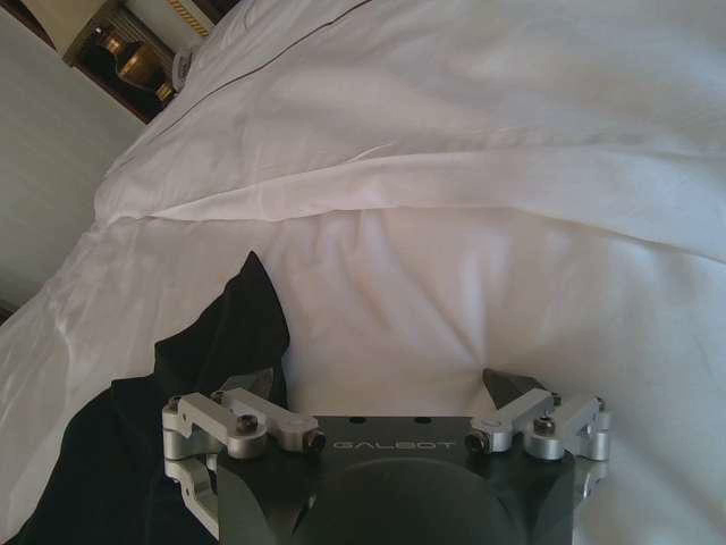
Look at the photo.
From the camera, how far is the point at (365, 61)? 12.4 inches
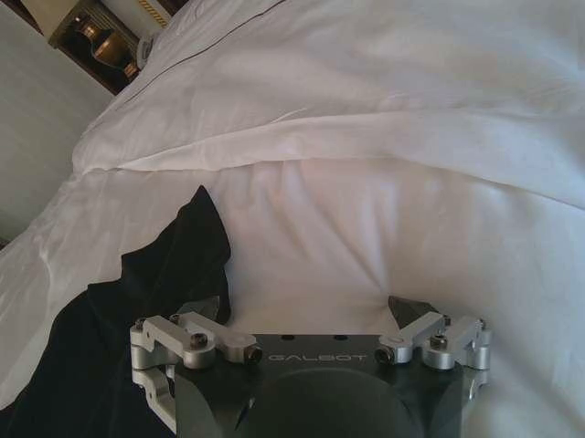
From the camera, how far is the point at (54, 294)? 21.3 inches
